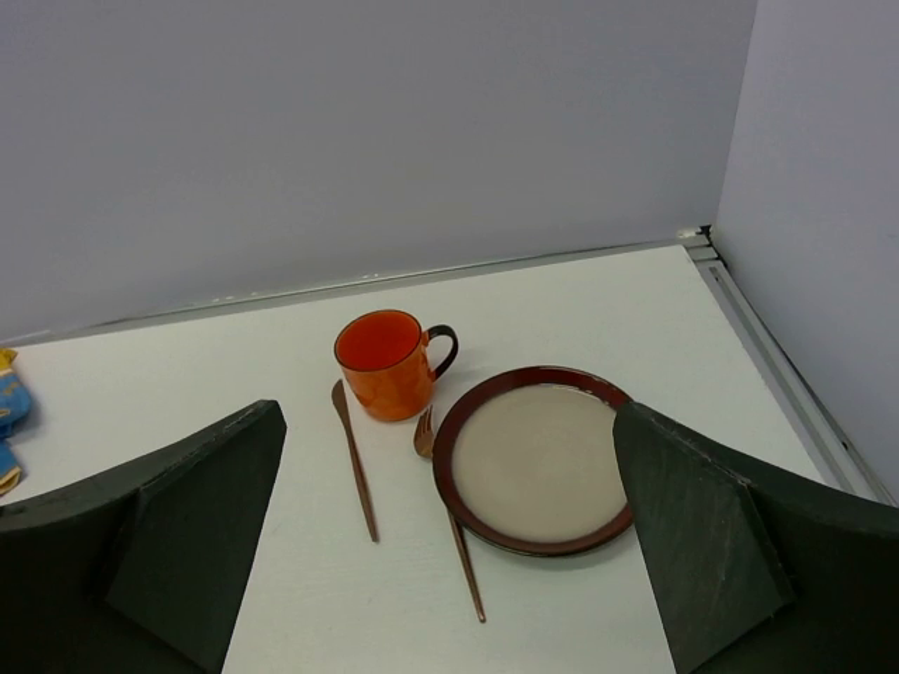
TCP lateral offset to the dark-rimmed plate at pixel 510,537	2.2 inches right
remaining stroke from the fingertips to the fork at pixel 423,441	7.7 inches
approach-axis distance from the jaw tips to the orange mug at pixel 379,350	11.5 inches
camera depth of the dark-rimmed plate at pixel 510,537	18.3 inches
